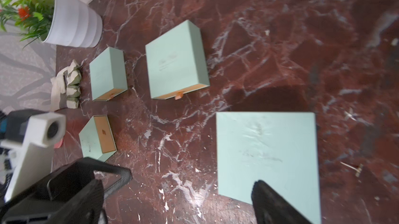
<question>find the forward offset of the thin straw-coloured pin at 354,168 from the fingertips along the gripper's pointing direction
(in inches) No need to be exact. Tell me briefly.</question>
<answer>2 inches from the fingertips.</answer>
